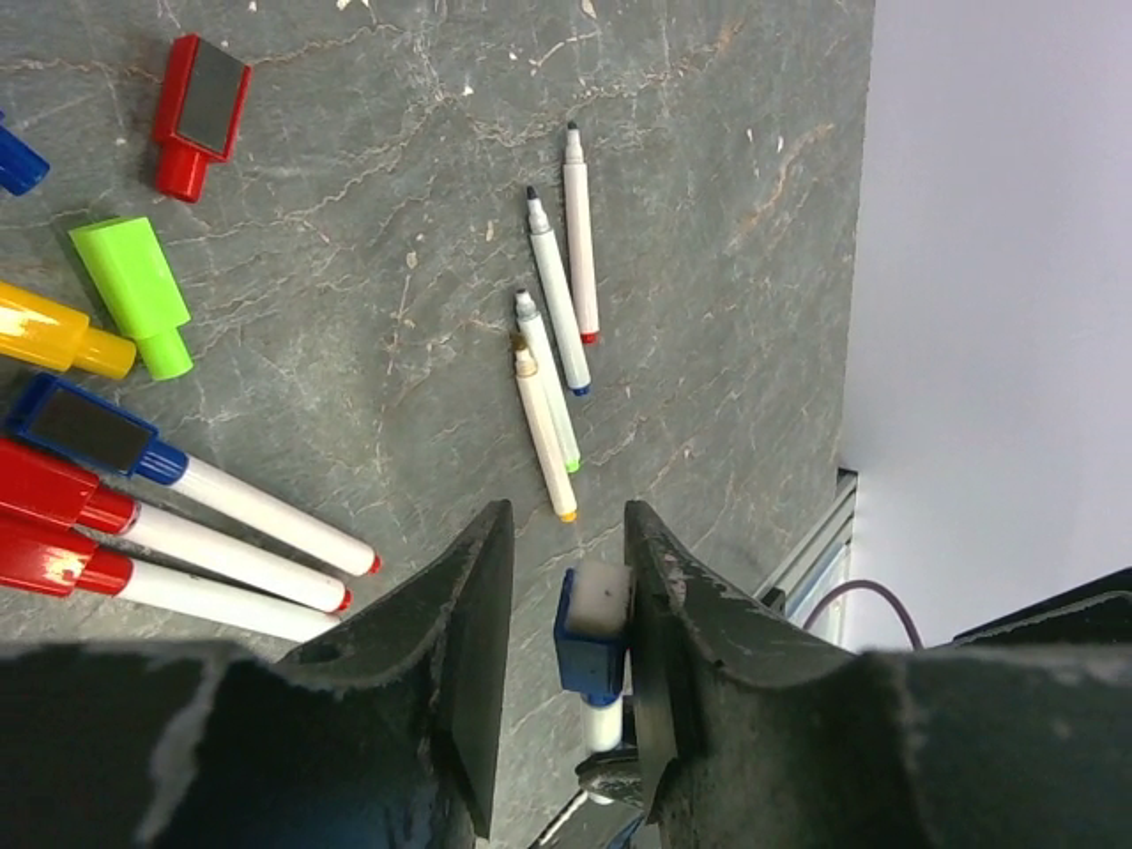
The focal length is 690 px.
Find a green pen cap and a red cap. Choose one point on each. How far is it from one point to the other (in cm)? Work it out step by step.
Green pen cap: at (119, 248), depth: about 14.0 cm
Red cap: at (45, 487), depth: about 13.7 cm
Difference across the image: about 5.0 cm
Depth difference = 14.0 - 13.7 = 0.3 cm
Straight-line distance = sqrt(difference across the image^2 + depth difference^2) = sqrt(5.0^2 + 0.3^2) = 5.0 cm
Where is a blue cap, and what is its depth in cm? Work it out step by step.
Pixel: (57, 416)
Edges: (86, 463), (116, 405)
Size in pixels = sqrt((116 - 86)^2 + (463 - 405)^2) = 65 px
True size: about 1.3 cm
Depth = focal length * true size / size in pixels = 690 * 1.3 / 65 = 13.8 cm
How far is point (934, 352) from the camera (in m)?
0.632
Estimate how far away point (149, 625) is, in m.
0.170
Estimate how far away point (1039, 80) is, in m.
0.522
